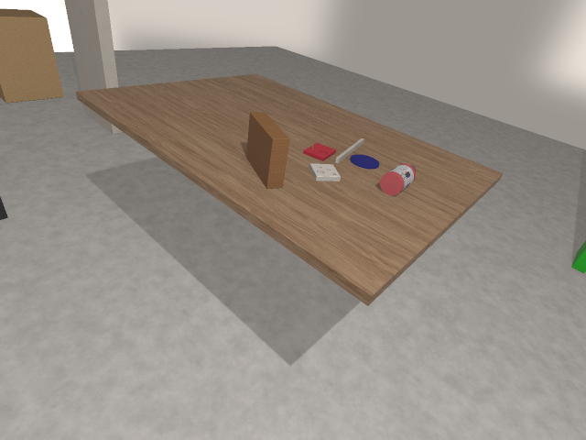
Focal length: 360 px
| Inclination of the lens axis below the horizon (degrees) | 35 |
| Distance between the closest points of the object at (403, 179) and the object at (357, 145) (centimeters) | 16 |
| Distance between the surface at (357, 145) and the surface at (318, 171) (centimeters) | 27 |
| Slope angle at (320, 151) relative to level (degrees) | 1 |
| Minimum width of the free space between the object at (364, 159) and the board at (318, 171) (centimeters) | 9 |
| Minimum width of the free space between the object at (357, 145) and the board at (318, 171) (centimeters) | 5 |
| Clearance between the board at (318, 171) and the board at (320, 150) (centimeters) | 5 |
